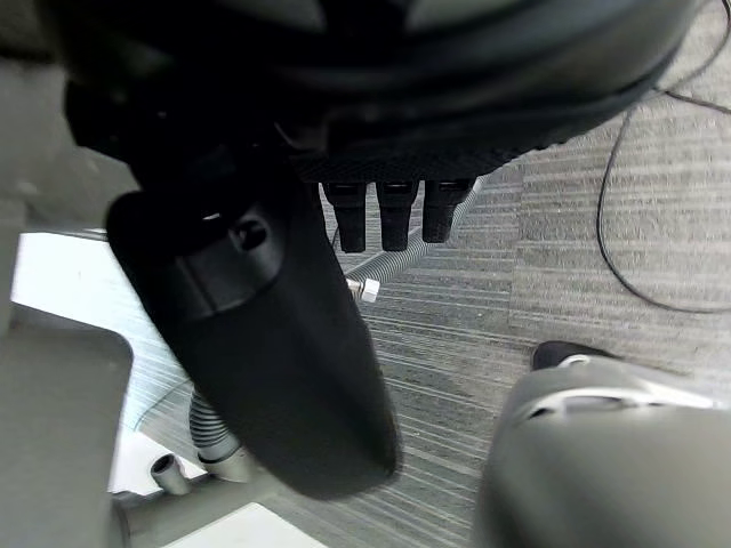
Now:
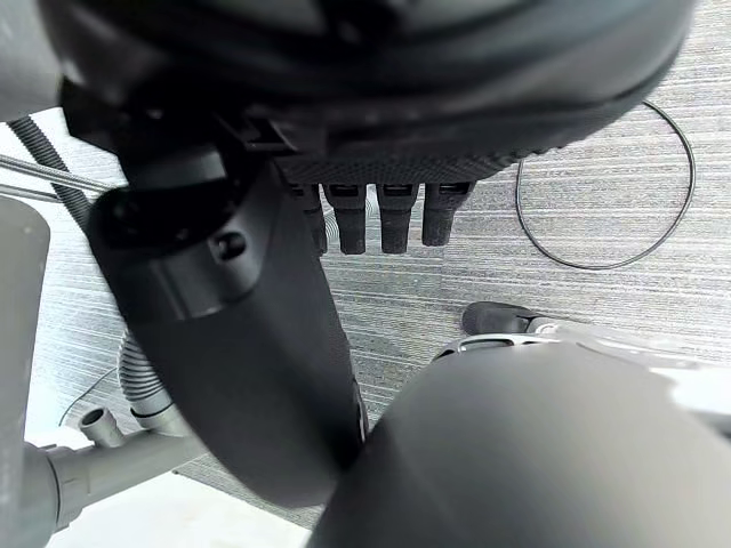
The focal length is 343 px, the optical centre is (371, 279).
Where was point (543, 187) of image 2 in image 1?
[630, 217]
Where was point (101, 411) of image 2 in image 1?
[170, 457]
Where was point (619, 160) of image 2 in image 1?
[724, 187]
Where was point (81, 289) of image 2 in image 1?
hidden
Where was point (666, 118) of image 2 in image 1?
out of view
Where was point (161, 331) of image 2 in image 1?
on the gripper
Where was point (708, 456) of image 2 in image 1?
out of view
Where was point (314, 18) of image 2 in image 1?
on the gripper
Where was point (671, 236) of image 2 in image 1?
out of view
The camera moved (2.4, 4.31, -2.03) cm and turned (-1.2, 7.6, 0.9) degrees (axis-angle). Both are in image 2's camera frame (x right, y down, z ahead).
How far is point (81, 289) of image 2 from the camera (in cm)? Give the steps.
Same point in image 1: hidden, so can't triangulate
Estimated depth ≈ 98.0 cm
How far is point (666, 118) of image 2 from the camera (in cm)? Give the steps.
Same point in image 1: out of view, so can't triangulate
Estimated depth ≈ 49.3 cm
